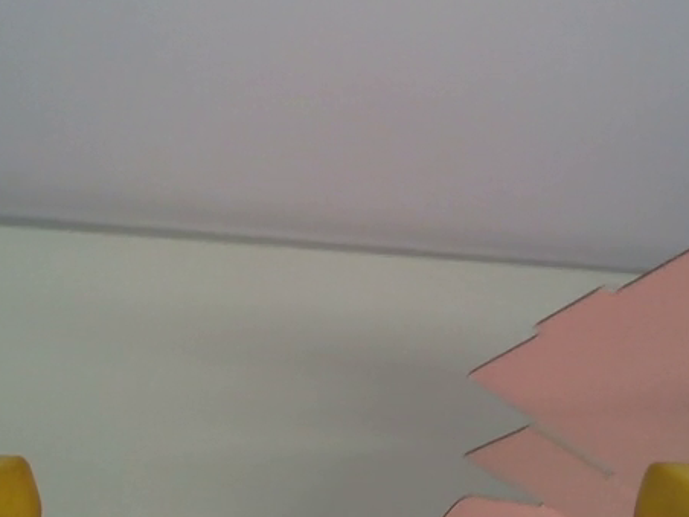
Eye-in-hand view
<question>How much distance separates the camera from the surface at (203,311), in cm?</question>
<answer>53.7 cm</answer>
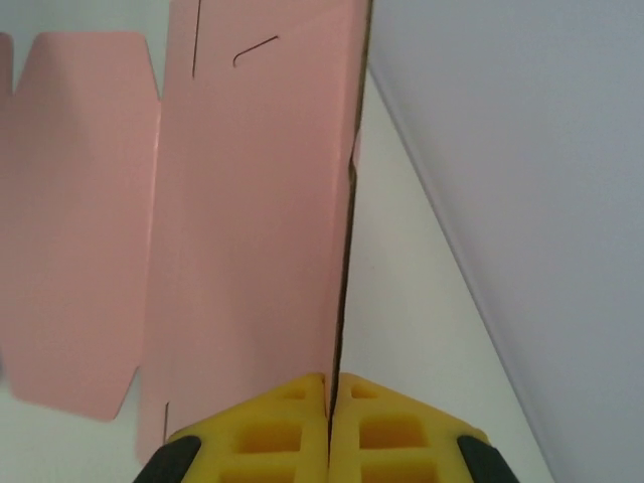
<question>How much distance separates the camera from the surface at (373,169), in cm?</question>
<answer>54.8 cm</answer>
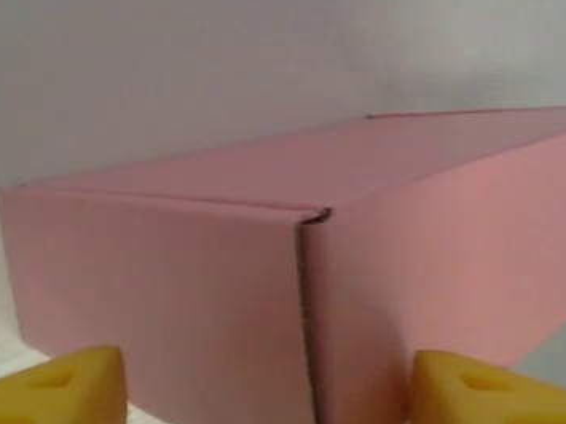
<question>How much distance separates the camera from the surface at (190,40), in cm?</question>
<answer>18.7 cm</answer>
